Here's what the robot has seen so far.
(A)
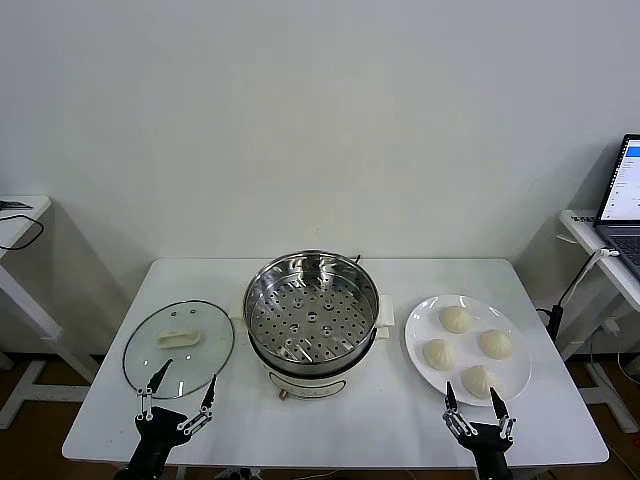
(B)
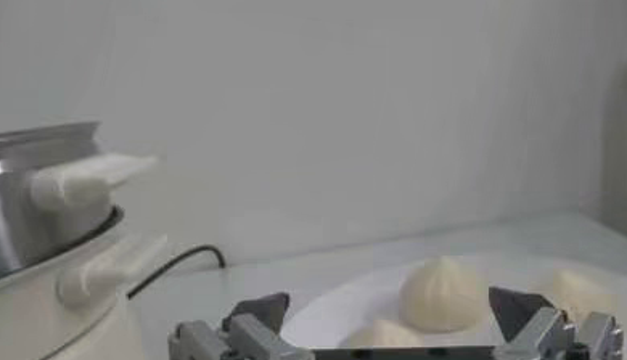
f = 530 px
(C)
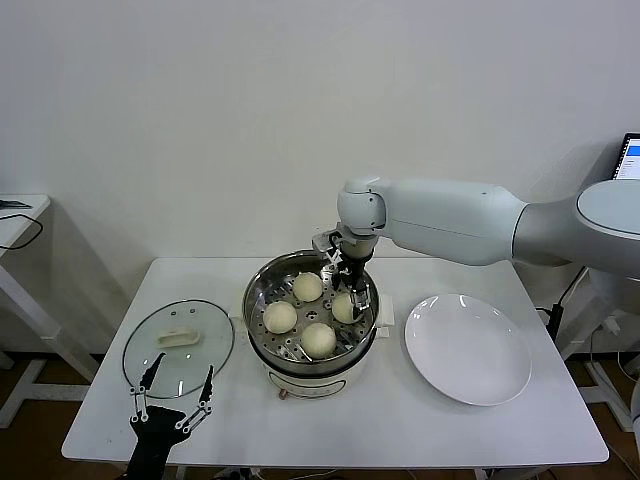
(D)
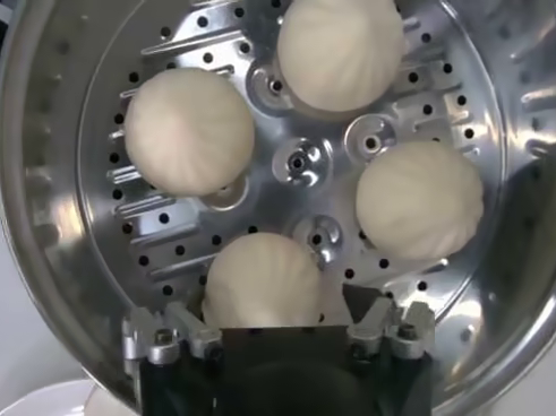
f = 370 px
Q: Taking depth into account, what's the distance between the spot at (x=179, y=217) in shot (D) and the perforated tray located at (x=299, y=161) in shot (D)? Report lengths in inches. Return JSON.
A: {"value_in": 3.4}
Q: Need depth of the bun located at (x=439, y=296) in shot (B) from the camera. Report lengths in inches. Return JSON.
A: {"value_in": 18.1}
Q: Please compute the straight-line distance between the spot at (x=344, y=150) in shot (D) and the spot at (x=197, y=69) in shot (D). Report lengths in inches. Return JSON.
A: {"value_in": 4.2}
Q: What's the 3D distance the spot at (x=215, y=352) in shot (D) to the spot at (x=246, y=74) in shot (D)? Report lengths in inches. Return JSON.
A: {"value_in": 6.9}
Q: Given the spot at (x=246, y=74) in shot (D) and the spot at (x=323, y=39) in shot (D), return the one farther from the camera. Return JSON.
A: {"value": "spot at (x=246, y=74) in shot (D)"}
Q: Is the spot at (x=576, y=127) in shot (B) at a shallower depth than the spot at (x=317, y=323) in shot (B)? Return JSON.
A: {"value": false}
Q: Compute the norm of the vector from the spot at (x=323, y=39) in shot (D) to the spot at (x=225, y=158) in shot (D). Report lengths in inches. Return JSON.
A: {"value_in": 3.2}
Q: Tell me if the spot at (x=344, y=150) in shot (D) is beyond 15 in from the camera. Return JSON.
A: {"value": false}
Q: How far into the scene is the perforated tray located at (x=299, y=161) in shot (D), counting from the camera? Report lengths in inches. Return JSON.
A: {"value_in": 9.8}
